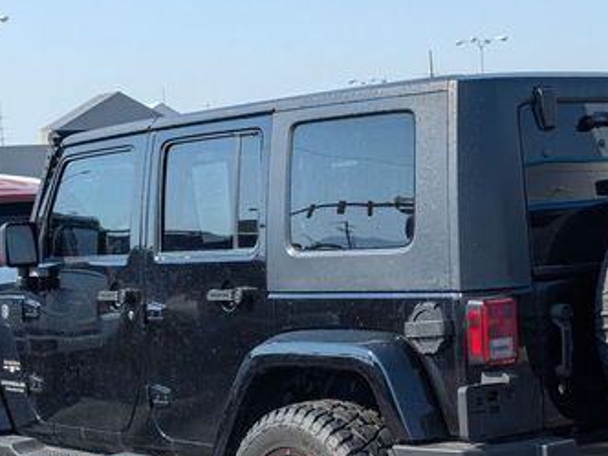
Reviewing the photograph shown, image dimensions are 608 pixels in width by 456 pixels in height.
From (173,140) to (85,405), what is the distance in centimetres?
126

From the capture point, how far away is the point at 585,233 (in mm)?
4612

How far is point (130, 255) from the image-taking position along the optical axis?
18.8ft

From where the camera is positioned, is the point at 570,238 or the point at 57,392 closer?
the point at 570,238

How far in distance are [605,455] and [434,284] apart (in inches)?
31.7

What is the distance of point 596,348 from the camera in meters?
4.50

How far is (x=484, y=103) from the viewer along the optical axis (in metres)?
4.48

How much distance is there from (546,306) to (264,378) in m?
1.14

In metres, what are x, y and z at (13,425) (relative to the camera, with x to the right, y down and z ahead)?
(-1.38, 0.94, 6.45)

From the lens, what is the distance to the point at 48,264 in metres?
6.21

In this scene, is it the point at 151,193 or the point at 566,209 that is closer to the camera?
the point at 566,209

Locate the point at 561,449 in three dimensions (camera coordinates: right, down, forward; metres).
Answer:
(0.82, 0.70, 4.26)

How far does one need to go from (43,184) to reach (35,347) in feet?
2.60

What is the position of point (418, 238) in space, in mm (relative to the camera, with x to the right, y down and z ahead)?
(380, 37, 4504)

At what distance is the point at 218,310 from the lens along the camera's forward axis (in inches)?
206

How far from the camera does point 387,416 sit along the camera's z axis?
4459 mm

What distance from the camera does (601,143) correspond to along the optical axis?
4826mm

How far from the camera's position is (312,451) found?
14.9 ft

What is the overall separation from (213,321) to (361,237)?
2.69ft

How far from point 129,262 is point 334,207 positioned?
122cm

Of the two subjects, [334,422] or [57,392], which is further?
[57,392]
